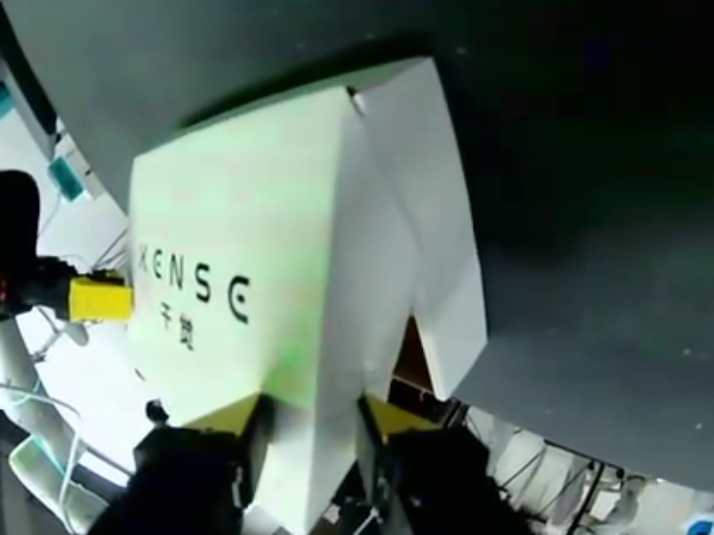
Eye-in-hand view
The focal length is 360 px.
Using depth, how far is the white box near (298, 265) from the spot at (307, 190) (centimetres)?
2.0cm.
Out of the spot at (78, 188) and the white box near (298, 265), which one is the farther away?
The spot at (78, 188).
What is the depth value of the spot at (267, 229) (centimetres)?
10.0cm.
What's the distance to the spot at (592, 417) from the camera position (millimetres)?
165mm.
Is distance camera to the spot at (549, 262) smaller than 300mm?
Yep.
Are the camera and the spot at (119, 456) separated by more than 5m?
Nope.
